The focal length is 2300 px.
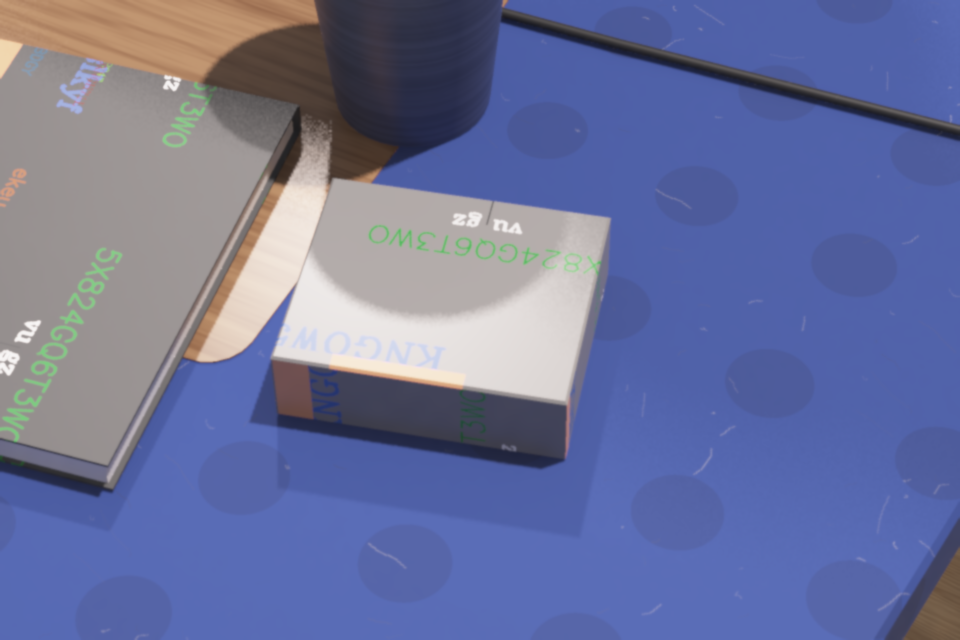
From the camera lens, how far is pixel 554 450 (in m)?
0.651

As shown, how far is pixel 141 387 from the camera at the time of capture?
25.83 inches

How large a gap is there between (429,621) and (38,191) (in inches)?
7.58

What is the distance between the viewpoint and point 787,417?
0.663 meters

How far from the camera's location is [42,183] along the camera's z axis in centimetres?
70.9

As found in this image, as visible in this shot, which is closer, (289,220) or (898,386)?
(898,386)

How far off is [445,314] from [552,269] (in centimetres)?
3.5

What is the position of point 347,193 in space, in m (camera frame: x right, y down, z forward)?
(-0.039, -0.038, 0.687)

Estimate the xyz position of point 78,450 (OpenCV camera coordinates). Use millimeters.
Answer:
(-112, 36, 642)

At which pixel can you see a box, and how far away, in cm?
[443,317], 65.5 cm

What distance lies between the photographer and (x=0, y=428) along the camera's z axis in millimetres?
647

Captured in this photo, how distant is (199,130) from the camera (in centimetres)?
72.4

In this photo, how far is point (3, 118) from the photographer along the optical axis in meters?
0.728

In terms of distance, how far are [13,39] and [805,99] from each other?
26.3 cm

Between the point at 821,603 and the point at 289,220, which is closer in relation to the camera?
the point at 821,603

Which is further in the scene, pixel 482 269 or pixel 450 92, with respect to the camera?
pixel 450 92

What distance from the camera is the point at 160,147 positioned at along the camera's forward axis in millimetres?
719

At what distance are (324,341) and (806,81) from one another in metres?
0.202
